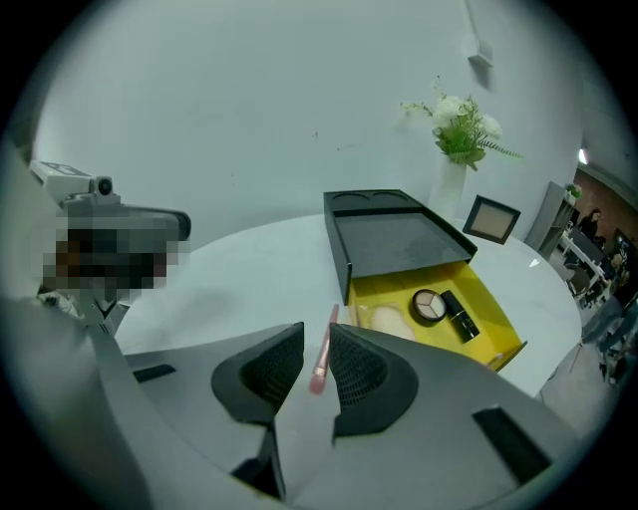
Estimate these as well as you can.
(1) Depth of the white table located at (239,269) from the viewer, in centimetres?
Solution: 27.7 cm
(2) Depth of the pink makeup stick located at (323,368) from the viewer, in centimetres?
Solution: 14.2 cm
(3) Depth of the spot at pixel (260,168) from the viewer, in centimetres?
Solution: 36.1 cm
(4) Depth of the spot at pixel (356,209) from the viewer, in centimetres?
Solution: 27.0 cm
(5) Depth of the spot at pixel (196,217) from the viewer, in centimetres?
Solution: 41.9 cm
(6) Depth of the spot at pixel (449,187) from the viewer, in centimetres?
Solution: 26.2 cm
